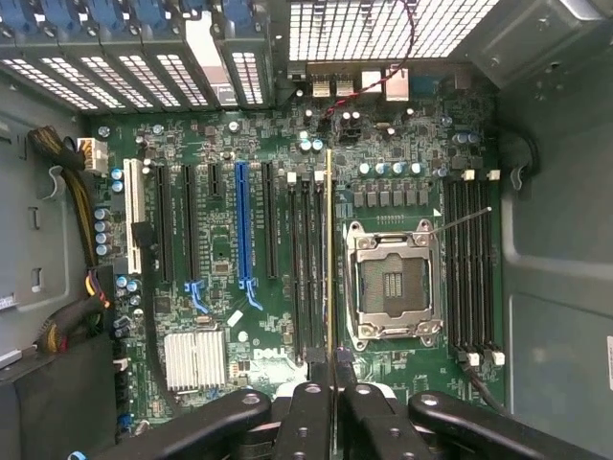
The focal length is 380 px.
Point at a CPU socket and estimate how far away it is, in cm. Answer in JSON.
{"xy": [393, 268], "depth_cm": 30.0}
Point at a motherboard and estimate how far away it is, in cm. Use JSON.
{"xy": [231, 187], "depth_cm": 29.7}
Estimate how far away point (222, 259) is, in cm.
29.7
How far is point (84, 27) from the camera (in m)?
0.18
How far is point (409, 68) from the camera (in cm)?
27.7
